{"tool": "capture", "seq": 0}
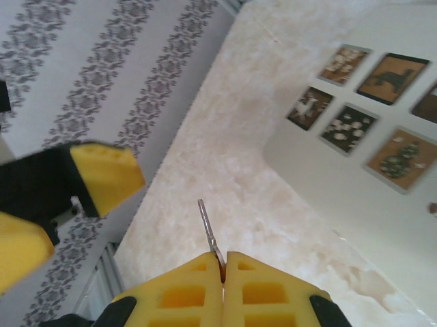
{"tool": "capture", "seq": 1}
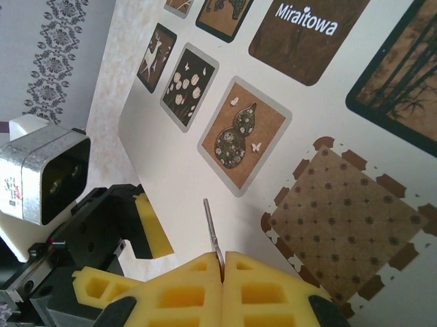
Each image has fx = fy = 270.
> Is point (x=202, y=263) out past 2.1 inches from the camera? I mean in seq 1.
Yes
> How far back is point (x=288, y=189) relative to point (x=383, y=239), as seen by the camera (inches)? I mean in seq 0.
7.0 inches
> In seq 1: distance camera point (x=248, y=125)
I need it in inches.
4.2 inches
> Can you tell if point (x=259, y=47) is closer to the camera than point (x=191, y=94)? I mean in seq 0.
Yes
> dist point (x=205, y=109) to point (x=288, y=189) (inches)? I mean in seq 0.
12.6 inches
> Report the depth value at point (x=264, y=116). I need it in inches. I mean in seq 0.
17.2 inches
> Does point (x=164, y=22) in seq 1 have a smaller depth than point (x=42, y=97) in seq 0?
Yes
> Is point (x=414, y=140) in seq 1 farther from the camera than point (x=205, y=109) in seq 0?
No
